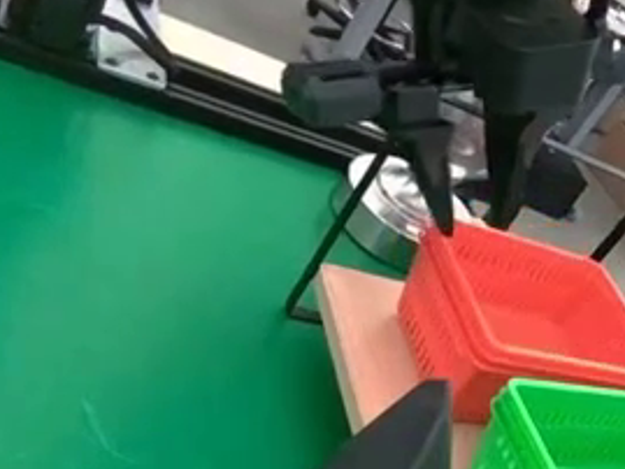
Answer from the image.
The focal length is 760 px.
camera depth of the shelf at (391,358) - 0.43 meters
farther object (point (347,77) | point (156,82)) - Point (156,82)
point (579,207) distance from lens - 3.12 meters
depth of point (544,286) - 0.48 meters
